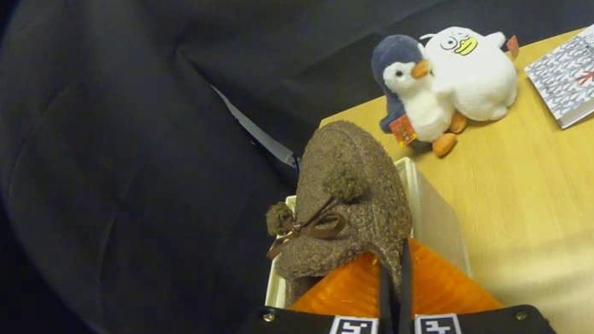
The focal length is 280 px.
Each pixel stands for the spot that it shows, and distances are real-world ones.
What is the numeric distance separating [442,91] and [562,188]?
0.26 m

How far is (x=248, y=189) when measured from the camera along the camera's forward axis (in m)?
0.97

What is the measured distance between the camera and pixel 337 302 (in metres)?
0.10

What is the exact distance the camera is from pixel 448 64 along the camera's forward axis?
14.40 inches

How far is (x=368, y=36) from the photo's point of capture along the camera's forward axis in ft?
2.16

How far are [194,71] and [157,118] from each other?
0.783ft

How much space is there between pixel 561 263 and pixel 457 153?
28.1 centimetres

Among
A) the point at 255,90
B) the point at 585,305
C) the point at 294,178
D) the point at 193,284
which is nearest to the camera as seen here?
the point at 585,305

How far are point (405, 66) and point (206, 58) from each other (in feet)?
2.41

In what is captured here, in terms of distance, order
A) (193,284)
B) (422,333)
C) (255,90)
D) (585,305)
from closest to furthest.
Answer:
(422,333), (585,305), (193,284), (255,90)

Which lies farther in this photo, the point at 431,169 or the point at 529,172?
the point at 431,169

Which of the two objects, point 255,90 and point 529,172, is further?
point 255,90

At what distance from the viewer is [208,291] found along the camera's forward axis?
793 millimetres

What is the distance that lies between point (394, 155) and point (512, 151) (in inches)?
9.51

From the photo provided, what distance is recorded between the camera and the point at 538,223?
0.849 ft

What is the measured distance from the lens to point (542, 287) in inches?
8.44

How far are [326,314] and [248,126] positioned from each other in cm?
105.6

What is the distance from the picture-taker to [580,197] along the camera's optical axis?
8.70 inches

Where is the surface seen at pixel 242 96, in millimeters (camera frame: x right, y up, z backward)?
(-208, 274, -961)

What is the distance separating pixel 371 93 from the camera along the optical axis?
0.80m

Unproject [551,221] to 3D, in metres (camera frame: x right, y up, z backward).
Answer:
(0.315, -0.099, -0.245)

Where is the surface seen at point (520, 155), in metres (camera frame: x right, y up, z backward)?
(0.334, 0.012, -0.325)

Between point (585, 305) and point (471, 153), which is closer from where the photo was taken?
point (585, 305)
